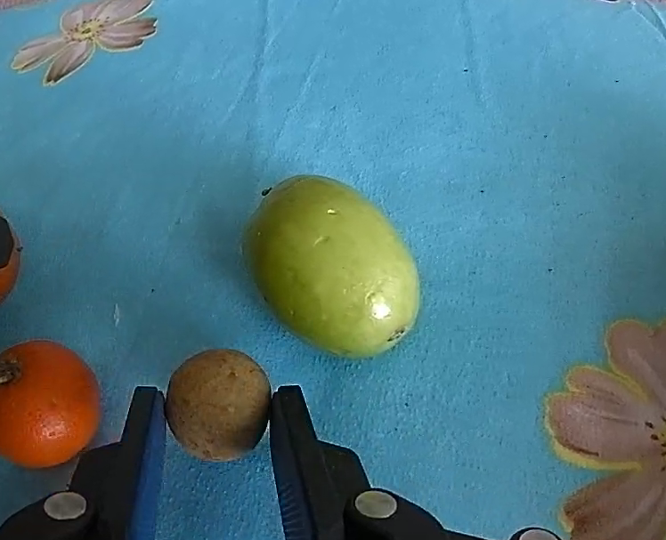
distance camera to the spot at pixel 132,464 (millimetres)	87
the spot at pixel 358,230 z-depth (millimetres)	128
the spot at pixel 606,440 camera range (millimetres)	122
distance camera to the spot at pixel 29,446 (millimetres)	120
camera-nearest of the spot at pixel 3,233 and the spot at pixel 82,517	spot at pixel 82,517
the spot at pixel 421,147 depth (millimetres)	179
